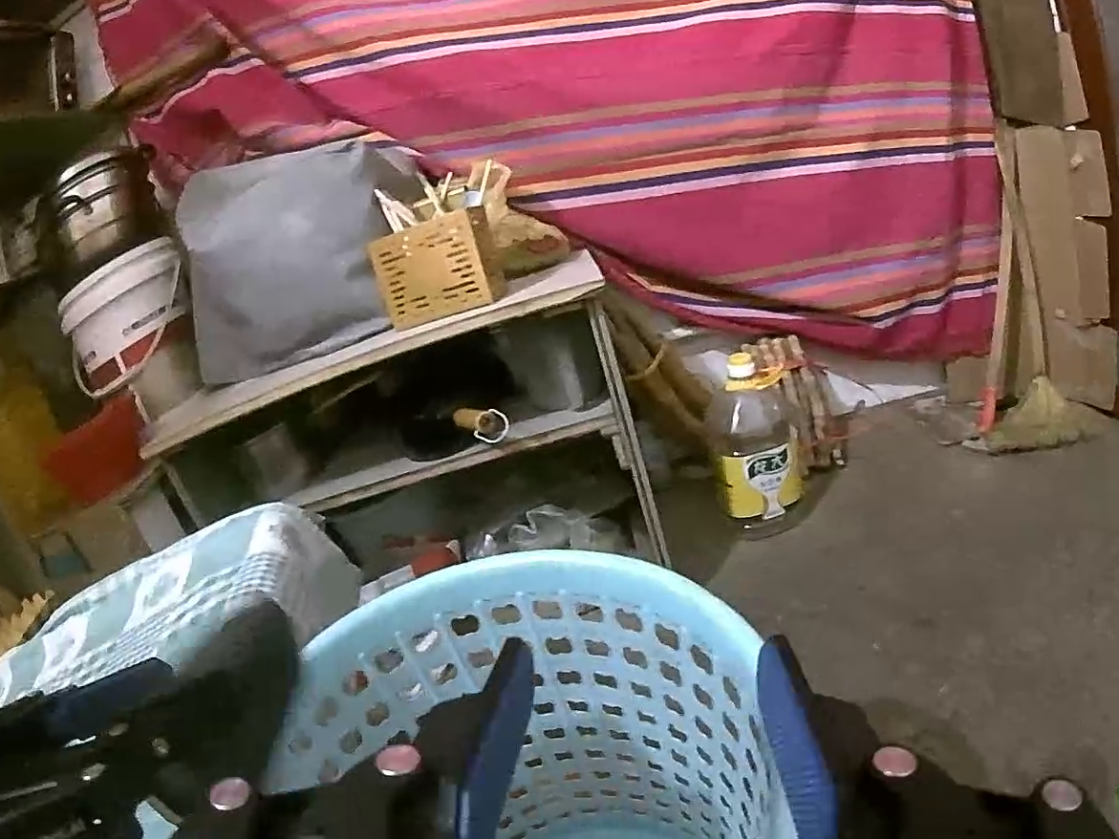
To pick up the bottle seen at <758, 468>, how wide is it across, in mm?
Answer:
145 millimeters
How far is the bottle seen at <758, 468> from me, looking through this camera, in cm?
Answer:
100.5 centimeters
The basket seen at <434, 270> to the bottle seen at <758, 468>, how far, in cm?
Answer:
61.7 centimeters
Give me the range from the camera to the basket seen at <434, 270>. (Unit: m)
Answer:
0.682 meters
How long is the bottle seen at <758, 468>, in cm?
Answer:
33.7 centimeters
